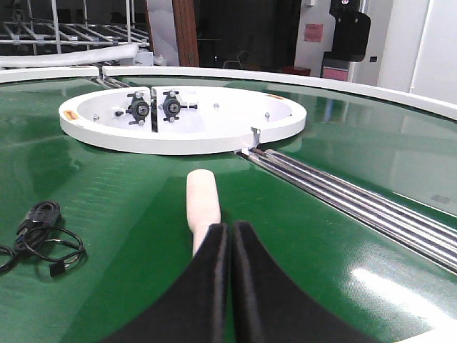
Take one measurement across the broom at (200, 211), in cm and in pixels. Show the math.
True size ≈ 3.9 cm
Opposite edges: (186, 213), (220, 209)
Size in the image = √((220 - 186)² + (213 - 209)²) = 34 px
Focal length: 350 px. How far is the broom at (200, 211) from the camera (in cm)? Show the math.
Distance from the camera = focal length × true size / size in the image = 350 × 3.9 / 34 = 40.1 cm
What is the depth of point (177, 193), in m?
0.551
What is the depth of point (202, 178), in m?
0.470
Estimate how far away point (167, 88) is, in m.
1.190
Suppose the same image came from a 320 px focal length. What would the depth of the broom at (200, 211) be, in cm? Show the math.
Distance from the camera = focal length × true size / size in the image = 320 × 3.9 / 34 = 36.7 cm
